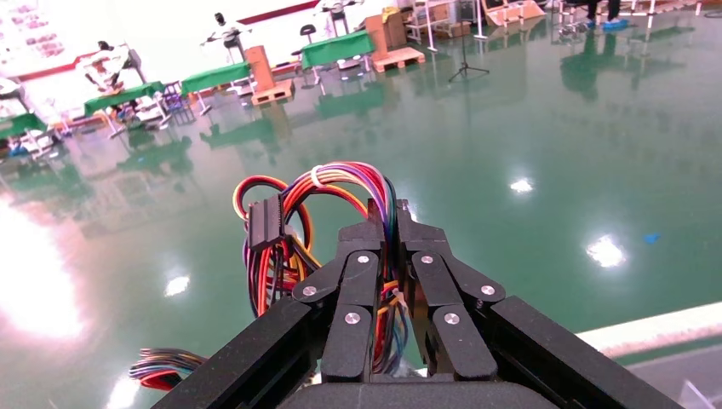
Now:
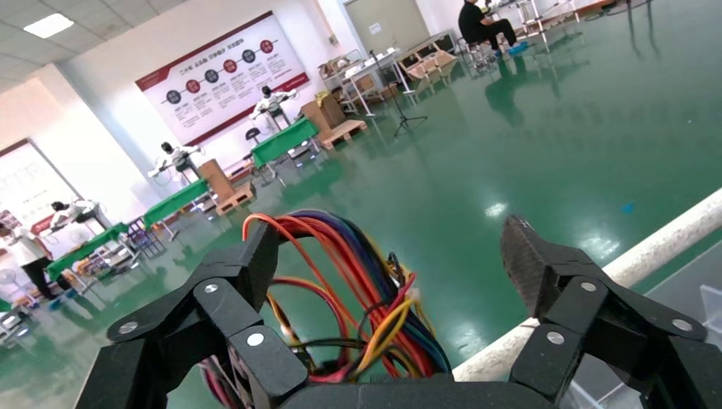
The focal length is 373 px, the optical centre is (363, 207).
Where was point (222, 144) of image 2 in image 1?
[275, 31]
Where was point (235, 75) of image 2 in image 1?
out of view
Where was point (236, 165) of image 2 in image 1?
[282, 58]
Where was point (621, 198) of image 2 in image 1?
[649, 223]
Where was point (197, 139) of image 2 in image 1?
[251, 18]
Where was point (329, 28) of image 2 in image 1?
out of view
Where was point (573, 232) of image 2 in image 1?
[587, 240]
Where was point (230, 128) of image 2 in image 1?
[287, 17]
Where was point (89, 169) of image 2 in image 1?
[139, 16]
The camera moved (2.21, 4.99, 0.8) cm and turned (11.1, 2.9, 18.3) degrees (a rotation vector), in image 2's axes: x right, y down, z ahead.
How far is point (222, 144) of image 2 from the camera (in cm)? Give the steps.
In image 1: (275, 31)
Lens distortion: small
Corrected for the turn = (275, 31) rotated by (-11.1, -2.9, -18.3) degrees = (223, 147)
Disparity in y = 147 − 144 = 3 px, too small to triangulate
Depth ≈ 848.9 cm
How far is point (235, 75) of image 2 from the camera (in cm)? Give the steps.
In image 1: out of view, so can't triangulate
Depth ≈ 816.0 cm
